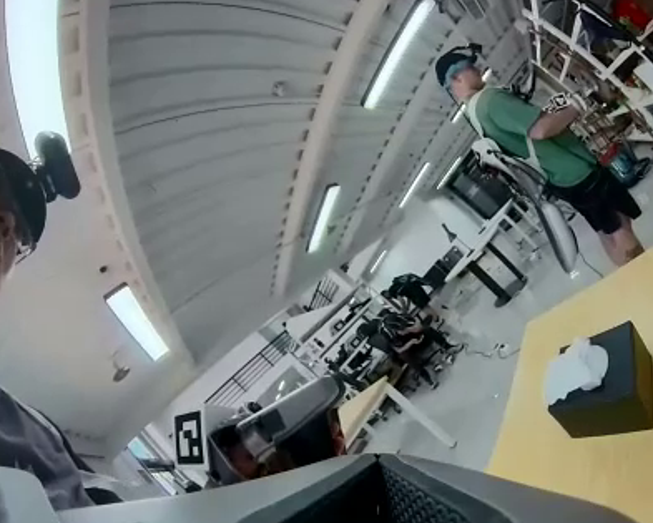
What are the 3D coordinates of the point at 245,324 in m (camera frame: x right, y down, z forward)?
(-1.379, 1.000, 4.112)

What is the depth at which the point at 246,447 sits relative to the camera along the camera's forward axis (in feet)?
0.630

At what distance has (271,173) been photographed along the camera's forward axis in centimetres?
275.6

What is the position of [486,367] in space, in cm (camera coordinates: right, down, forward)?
(145.0, 92.5, 185.0)

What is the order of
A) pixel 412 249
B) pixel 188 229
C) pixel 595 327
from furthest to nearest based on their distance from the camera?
pixel 412 249 → pixel 188 229 → pixel 595 327

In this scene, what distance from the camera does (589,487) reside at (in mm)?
105

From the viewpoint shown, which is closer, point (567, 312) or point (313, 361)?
point (567, 312)

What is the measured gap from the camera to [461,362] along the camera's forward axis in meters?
2.417

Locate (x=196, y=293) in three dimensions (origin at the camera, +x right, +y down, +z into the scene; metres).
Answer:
(-1.566, 0.321, 2.965)

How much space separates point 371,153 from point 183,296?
329.1cm

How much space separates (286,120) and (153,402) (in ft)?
13.339

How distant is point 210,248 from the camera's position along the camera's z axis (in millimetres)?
2724

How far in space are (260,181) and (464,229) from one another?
11.565 ft

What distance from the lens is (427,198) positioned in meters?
4.618

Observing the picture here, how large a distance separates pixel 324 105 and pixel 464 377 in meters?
3.068

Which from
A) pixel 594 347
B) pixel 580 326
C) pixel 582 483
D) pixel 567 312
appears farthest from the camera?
pixel 567 312

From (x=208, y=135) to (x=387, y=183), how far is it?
3487 mm

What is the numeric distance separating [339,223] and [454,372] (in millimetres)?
3039

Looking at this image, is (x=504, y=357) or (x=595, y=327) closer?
(x=595, y=327)

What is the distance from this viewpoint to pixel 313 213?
12.080 ft

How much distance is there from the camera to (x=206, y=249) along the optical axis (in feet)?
8.873

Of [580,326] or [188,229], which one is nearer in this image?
[580,326]

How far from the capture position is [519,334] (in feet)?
5.842
